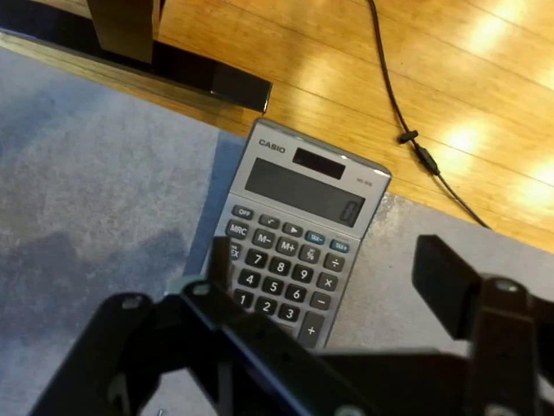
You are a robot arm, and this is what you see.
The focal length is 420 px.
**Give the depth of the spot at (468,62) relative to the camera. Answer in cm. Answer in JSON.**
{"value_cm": 131.4}

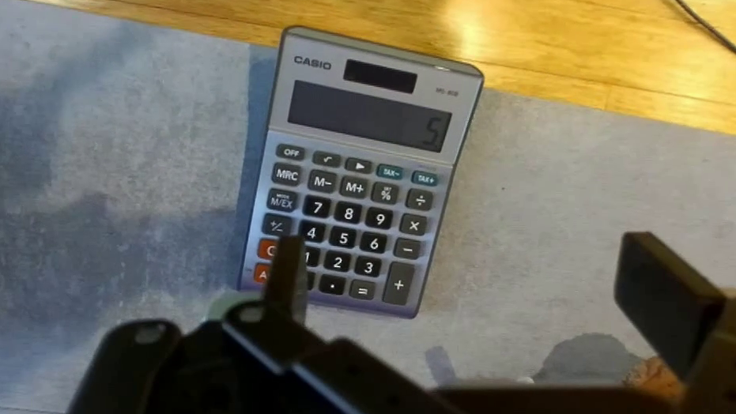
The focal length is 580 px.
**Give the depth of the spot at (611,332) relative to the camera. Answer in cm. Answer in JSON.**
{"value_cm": 36.8}

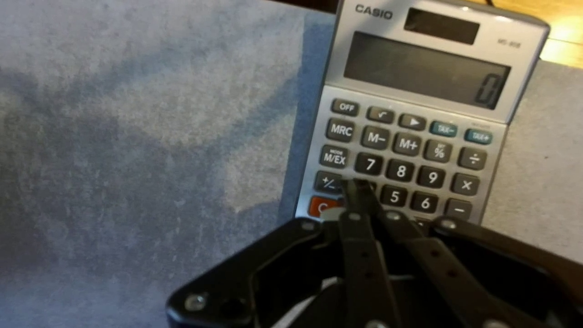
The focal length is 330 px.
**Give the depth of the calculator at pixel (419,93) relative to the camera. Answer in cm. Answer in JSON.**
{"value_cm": 17.5}

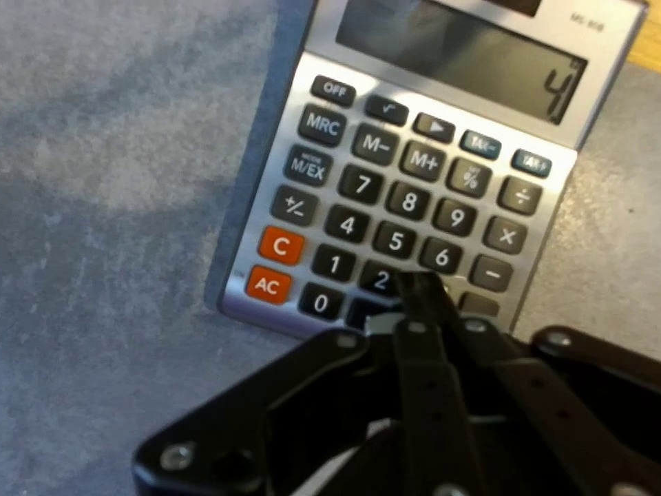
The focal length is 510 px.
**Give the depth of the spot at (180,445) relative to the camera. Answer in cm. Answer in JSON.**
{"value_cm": 8.7}

